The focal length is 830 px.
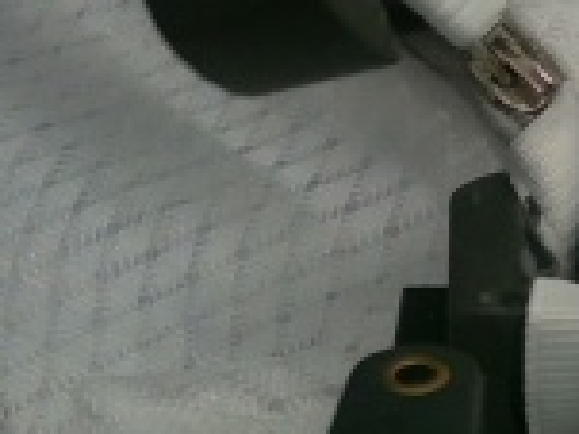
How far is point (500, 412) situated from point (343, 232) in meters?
0.064

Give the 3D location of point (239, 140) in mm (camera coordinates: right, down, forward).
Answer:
(-8, -14, 153)

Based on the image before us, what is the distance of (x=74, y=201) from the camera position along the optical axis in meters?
0.157

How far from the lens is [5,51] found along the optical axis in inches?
6.52

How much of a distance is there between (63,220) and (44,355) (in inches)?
0.90

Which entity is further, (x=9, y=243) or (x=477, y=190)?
(x=9, y=243)

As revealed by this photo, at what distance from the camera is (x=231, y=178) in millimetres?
152

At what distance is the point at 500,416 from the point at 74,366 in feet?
0.298

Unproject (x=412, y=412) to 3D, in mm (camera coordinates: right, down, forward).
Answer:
(10, 16, 66)

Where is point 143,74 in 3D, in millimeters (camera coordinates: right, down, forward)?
(-25, -25, 157)

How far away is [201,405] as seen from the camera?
129mm

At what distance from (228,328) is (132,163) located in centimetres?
3.8

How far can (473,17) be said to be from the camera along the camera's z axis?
0.355 feet

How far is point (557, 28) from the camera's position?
0.145 metres

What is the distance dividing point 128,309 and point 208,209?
0.021 meters

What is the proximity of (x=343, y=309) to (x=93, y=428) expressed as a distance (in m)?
0.043

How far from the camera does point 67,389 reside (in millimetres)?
149

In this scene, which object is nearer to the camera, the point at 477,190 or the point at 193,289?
the point at 477,190

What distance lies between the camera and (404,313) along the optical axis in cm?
8.9

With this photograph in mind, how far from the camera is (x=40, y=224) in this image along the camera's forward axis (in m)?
0.157
